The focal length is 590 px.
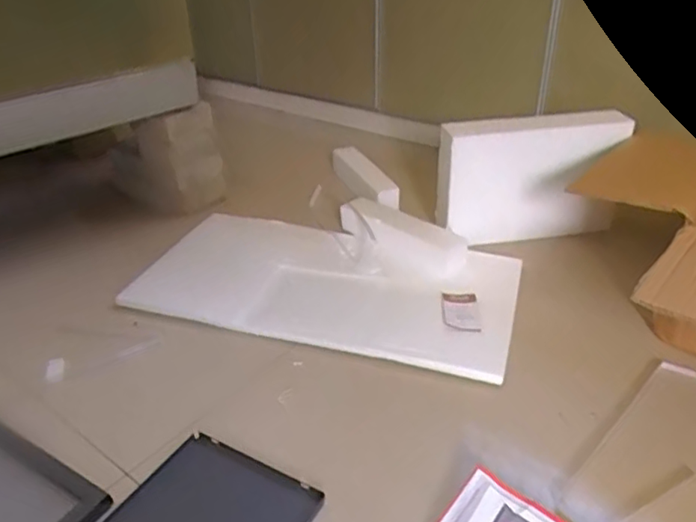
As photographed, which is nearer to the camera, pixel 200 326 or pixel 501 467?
pixel 501 467

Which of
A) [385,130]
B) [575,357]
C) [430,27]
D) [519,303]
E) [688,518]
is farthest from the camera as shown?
[385,130]

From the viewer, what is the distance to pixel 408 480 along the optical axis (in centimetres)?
59.9

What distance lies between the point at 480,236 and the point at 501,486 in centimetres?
51.3

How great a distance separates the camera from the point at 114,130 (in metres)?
1.138

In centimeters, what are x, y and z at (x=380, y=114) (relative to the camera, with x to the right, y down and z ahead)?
(8.1, -36.4, 146.3)

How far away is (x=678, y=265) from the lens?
0.646 meters

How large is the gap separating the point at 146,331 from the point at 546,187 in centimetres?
67.4

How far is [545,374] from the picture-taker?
74.0 cm

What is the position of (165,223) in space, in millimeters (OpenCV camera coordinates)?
(-407, -84, 1306)

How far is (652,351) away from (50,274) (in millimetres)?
1282

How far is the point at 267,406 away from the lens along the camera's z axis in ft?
2.282

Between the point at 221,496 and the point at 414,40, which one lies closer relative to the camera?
the point at 221,496

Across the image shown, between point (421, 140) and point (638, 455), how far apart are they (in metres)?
0.992

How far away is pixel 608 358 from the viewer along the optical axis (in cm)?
77.4

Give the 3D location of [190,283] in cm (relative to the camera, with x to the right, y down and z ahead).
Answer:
(-24.7, 3.6, 92.2)

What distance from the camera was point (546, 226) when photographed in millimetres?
1021

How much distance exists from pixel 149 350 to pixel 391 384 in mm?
325

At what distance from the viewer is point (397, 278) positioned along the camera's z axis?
901 millimetres

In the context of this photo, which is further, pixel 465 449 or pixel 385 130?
pixel 385 130

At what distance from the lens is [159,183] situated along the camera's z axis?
1315mm

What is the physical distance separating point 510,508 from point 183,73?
2.810ft

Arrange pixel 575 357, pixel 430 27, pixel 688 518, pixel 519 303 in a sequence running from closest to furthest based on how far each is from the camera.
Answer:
pixel 688 518 < pixel 575 357 < pixel 519 303 < pixel 430 27
